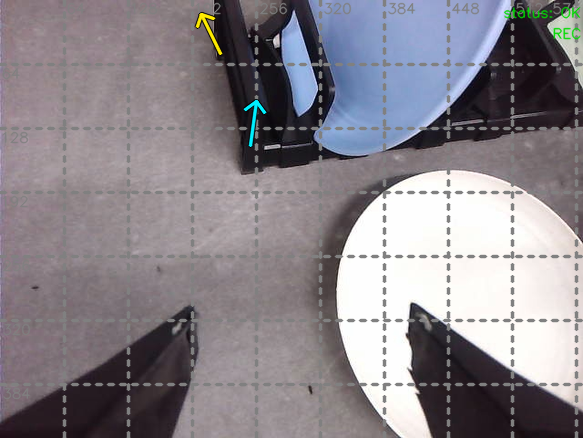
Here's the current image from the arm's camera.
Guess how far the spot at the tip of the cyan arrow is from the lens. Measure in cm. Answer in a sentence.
The spot at the tip of the cyan arrow lies at roughly 24.6cm from the camera.
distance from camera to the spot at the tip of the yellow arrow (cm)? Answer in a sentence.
The depth of the spot at the tip of the yellow arrow is 36.4cm.
